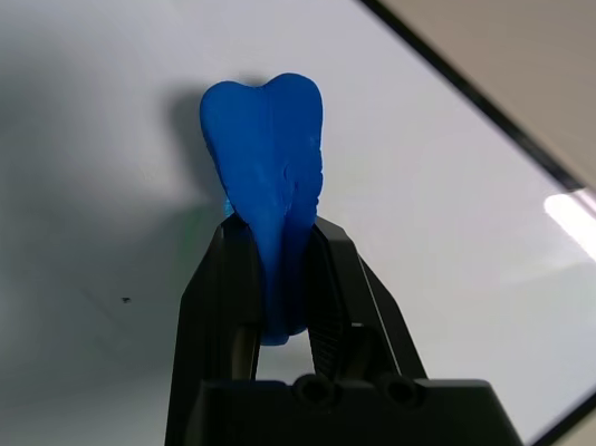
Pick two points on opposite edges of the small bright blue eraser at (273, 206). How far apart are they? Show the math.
Real span: about 6.8 cm
Edges: (258, 86), (290, 335)
Apparent span = sqrt((290 - 258)^2 + (335 - 86)^2) = 251 px
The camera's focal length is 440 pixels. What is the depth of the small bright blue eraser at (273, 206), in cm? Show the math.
Depth = focal length * real span / apparent span = 440 * 6.8 / 251 = 11.9 cm
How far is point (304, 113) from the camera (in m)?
0.12
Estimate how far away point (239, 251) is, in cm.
10.3
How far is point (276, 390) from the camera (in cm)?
6.4
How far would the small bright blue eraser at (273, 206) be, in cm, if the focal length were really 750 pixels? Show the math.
Depth = focal length * real span / apparent span = 750 * 6.8 / 251 = 20.3 cm
